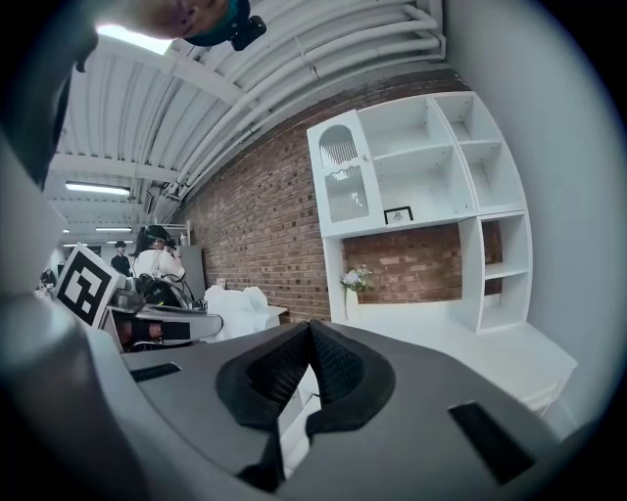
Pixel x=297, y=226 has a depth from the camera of 1136 millimetres.
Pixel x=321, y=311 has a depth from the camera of 1054 millimetres.
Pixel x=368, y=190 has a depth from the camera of 588 millimetres.
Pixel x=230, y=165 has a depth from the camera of 1597 millimetres.
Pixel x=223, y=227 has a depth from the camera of 1640 millimetres.
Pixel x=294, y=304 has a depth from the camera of 1167 millimetres.
